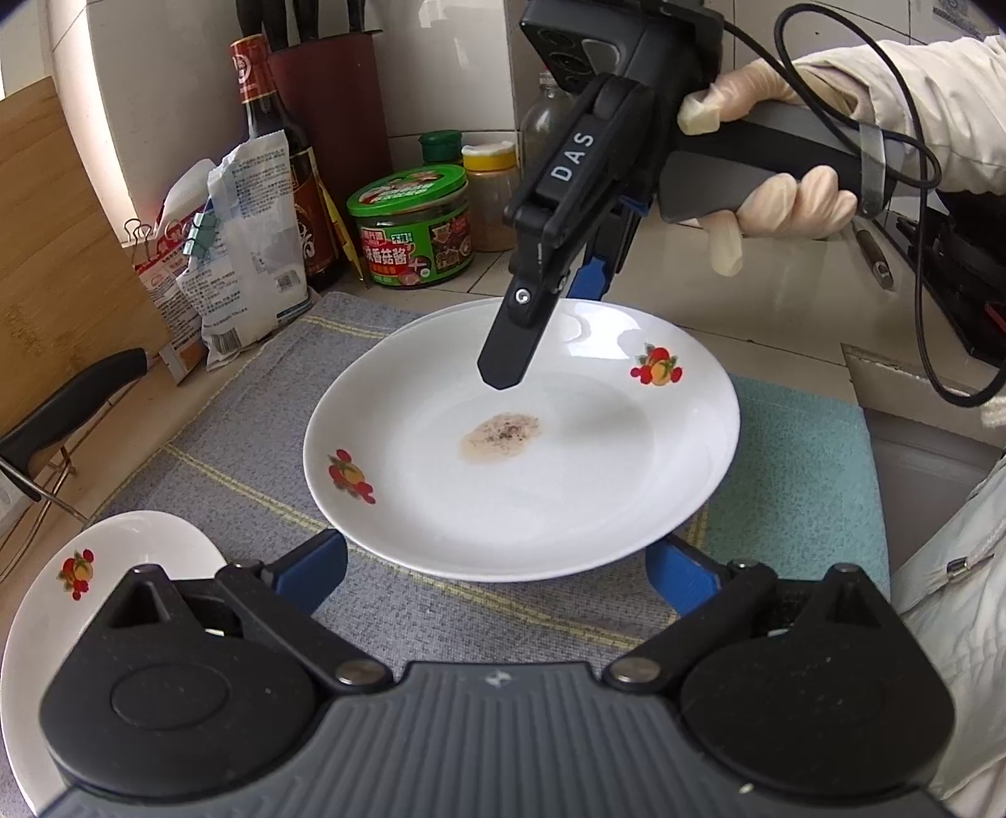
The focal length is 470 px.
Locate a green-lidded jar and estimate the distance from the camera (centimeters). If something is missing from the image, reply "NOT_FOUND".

column 412, row 227, 34 centimetres

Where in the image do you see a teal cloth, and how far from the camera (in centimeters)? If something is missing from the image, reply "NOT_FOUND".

column 799, row 491, 20 centimetres

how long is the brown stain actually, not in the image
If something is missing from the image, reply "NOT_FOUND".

Approximately 3 centimetres

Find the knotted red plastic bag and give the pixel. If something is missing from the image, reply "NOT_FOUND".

NOT_FOUND

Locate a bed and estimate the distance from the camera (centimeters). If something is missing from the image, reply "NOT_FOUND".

NOT_FOUND

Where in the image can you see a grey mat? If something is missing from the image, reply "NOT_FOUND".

column 252, row 428

